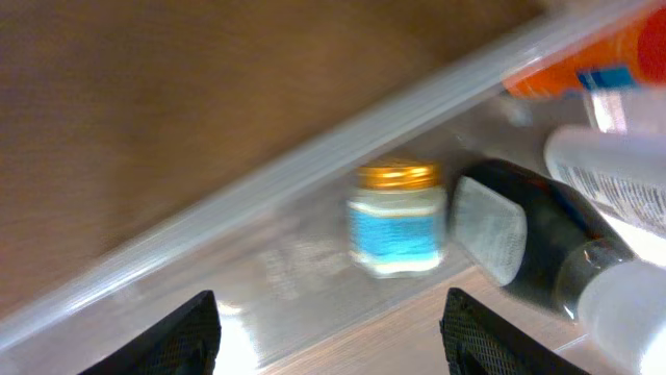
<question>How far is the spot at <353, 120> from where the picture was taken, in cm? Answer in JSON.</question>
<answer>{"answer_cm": 18.2}</answer>
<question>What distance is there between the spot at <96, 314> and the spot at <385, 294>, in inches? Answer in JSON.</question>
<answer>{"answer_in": 6.9}</answer>
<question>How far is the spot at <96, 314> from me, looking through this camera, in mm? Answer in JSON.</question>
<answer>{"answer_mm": 200}</answer>
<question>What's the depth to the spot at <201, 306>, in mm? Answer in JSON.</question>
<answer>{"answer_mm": 83}</answer>
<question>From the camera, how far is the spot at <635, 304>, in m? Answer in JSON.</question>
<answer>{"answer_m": 0.088}</answer>
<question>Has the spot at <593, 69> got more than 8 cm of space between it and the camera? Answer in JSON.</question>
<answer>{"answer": true}</answer>
